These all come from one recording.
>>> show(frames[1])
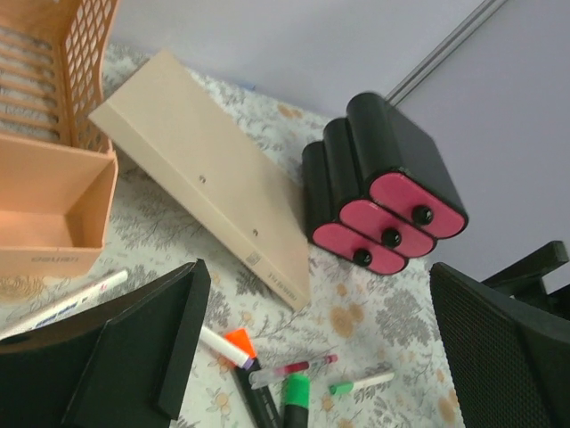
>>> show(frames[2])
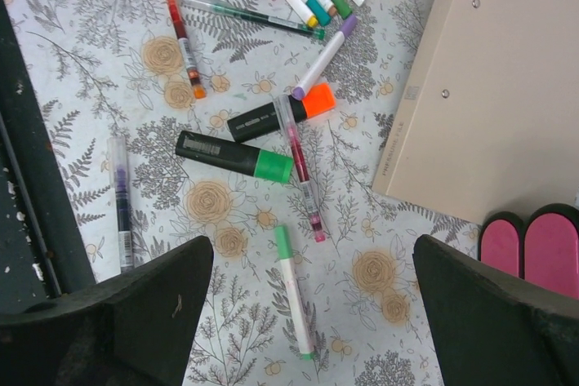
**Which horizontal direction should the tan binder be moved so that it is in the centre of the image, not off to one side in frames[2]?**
Left.

